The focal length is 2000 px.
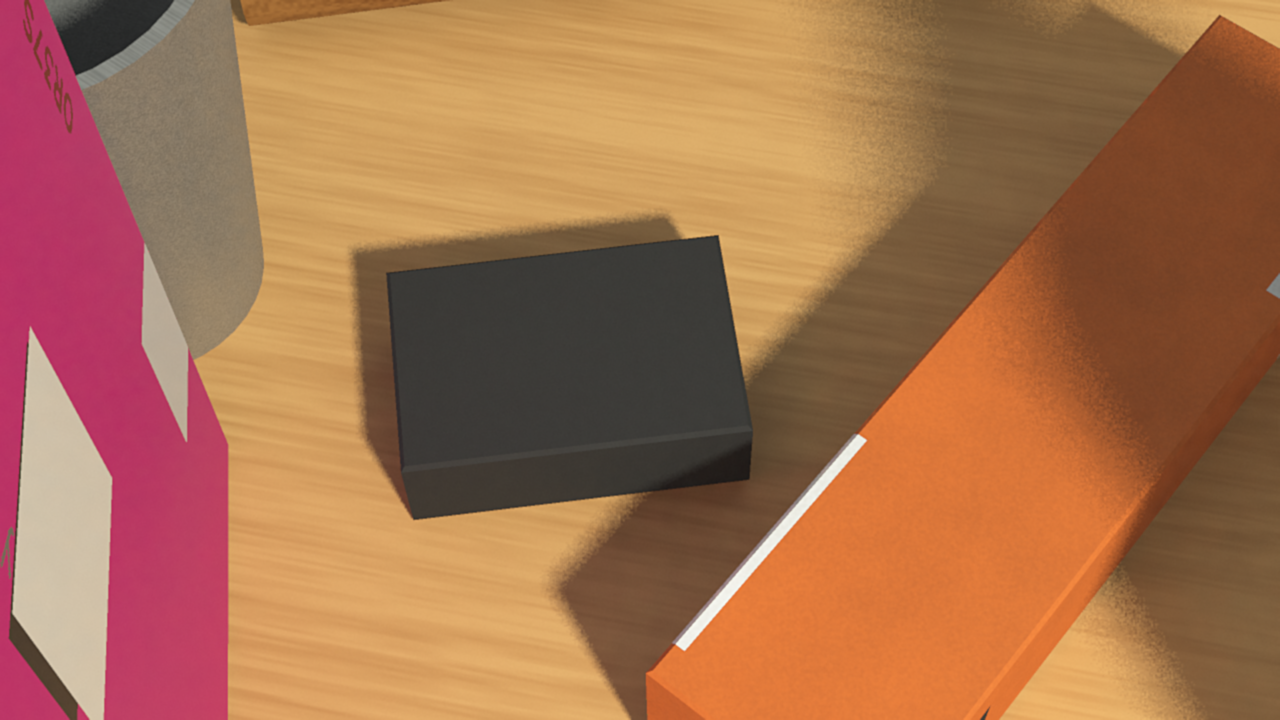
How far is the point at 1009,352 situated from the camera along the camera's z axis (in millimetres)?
348

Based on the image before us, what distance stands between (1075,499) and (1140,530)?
0.120 feet

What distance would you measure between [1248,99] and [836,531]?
0.395ft

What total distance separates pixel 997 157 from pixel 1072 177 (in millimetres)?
16

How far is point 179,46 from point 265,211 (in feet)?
0.321

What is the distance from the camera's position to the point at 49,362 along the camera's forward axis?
0.256 meters

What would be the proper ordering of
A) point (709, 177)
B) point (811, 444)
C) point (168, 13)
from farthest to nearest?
point (709, 177) > point (811, 444) > point (168, 13)

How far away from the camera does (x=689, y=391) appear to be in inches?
14.33

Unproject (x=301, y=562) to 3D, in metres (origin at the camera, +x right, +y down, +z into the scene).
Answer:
(-0.063, 0.038, 0.371)

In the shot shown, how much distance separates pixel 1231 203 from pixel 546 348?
0.128 m

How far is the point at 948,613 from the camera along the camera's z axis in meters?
0.324

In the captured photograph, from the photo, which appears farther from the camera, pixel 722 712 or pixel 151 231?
pixel 151 231

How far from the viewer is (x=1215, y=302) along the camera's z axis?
1.157 ft

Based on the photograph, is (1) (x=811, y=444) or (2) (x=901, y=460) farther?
(1) (x=811, y=444)

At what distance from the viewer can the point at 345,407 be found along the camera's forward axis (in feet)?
1.273

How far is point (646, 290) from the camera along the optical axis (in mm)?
375

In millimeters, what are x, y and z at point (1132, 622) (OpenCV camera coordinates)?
(89, 48, 363)

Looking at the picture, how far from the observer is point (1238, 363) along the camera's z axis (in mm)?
346

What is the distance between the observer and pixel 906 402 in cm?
34.4

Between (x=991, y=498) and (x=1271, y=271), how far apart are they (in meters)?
0.070

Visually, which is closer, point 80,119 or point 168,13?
point 80,119

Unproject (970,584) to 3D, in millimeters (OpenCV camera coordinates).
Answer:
(54, 37, 326)

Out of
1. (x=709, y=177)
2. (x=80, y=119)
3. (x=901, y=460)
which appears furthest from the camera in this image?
(x=709, y=177)
